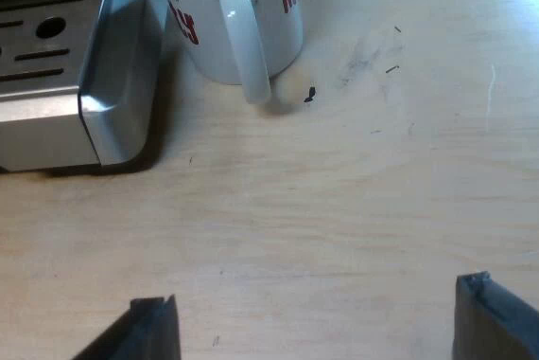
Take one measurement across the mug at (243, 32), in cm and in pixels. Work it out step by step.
True size ~ 7.9 cm
Edge pixels: (182, 32), (303, 32)
Size in pixels = 303 - 182 = 121 px
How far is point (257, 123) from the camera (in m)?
0.366
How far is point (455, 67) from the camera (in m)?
0.371
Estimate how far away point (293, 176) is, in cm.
34.0
